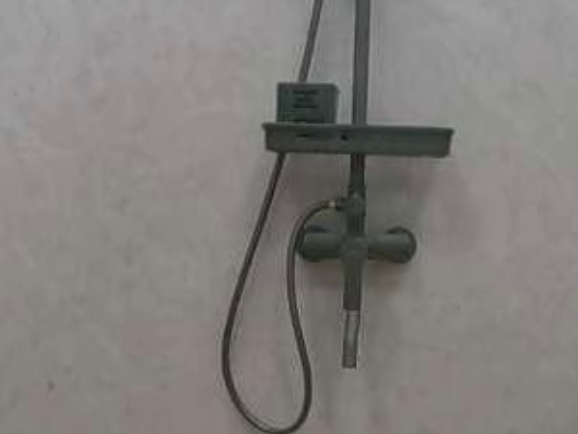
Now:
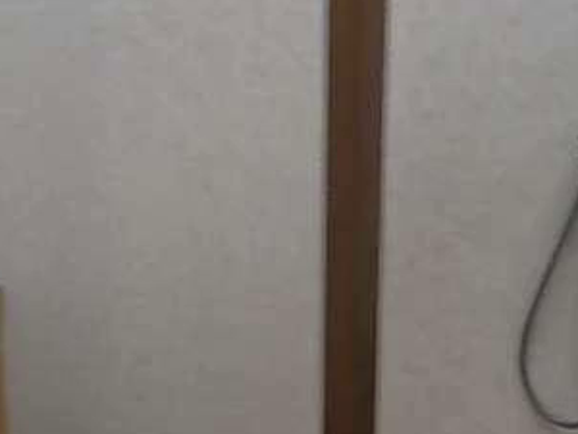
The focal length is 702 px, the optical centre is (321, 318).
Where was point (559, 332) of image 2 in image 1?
[263, 336]
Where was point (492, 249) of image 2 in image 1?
[186, 249]
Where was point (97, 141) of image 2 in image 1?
out of view
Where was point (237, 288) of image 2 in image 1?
out of view
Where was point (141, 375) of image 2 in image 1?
out of view
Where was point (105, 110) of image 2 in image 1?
out of view
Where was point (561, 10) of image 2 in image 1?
out of view
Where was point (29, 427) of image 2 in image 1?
out of view
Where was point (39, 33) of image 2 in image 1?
out of view
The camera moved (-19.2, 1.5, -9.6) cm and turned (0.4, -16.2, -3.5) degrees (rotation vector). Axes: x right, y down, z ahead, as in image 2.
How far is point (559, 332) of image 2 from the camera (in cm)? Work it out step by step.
In image 1: (263, 336)
Lens distortion: small
Corrected for the turn = (263, 336) rotated by (-0.4, 16.2, 3.5) degrees = (462, 344)
Parallax in x = 462 - 559 = -97 px
Pixels from centre = 462 - 321 = 141 px
Depth = (focal length * move right - pixels from centre * move ahead) / parallax = (702 * (-19.2) - 141 * (-9.6)) / (-97) = (-13478.4 - (-1353.6)) / (-97) = -12124.8 / (-97) = 125.0 cm
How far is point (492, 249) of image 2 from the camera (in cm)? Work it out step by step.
In image 1: (186, 249)
Lens distortion: small
Corrected for the turn = (186, 249) rotated by (-0.4, 16.2, 3.5) degrees = (390, 253)
Parallax in x = 390 - 492 = -102 px
Pixels from centre = 390 - 321 = 69 px
Depth = (focal length * move right - pixels from centre * move ahead) / parallax = (702 * (-19.2) - 69 * (-9.6)) / (-102) = (-13478.4 - (-662.4)) / (-102) = -12816 / (-102) = 125.6 cm
